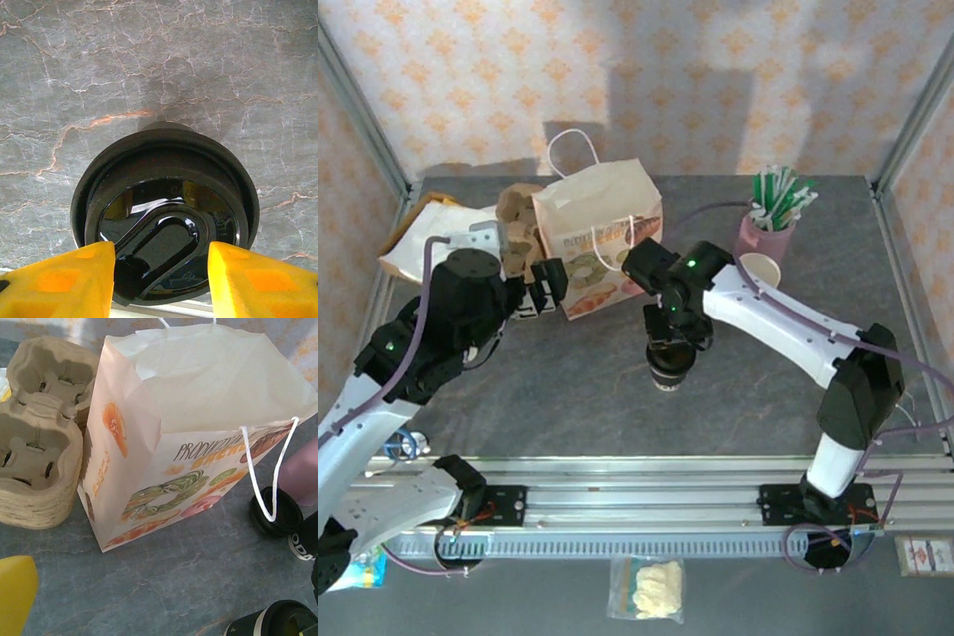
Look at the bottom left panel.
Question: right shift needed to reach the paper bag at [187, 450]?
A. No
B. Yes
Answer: B

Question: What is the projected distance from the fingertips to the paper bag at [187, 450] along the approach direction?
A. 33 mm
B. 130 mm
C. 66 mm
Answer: B

